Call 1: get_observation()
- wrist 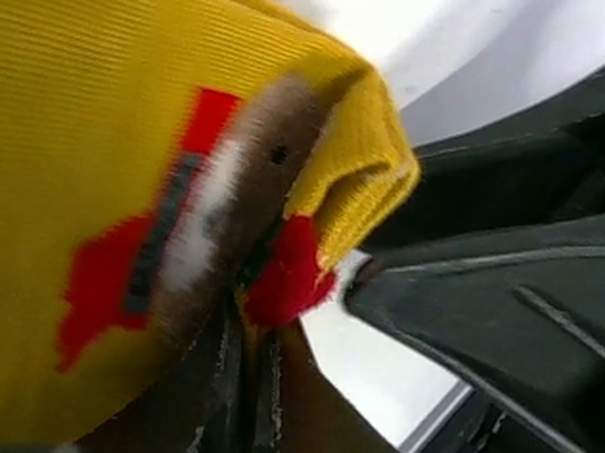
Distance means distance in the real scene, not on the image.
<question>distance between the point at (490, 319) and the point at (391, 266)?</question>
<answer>2.9 cm</answer>
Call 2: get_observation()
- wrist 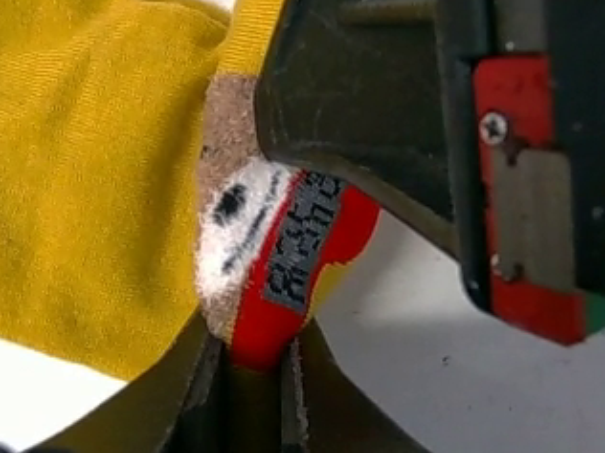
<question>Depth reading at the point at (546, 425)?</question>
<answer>14.8 cm</answer>
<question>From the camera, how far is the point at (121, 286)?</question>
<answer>14.7 cm</answer>
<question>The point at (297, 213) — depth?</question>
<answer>12.2 cm</answer>
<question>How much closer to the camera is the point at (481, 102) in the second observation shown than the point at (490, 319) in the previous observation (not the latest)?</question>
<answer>10.5 cm</answer>
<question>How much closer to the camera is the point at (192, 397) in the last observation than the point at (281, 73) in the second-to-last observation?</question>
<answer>3.1 cm</answer>
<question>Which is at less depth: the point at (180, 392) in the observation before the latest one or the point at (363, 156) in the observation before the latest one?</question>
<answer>the point at (180, 392) in the observation before the latest one</answer>
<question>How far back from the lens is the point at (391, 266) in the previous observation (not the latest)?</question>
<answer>14.6 cm</answer>
